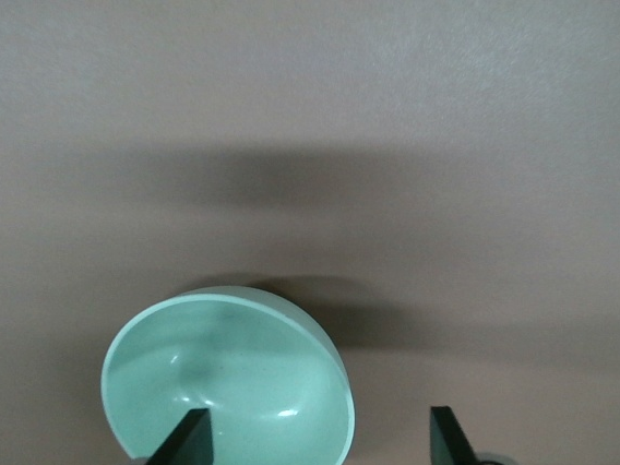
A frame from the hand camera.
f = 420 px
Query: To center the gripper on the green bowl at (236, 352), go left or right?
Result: Left
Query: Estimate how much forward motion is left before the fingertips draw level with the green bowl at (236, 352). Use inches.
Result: 3.9 inches
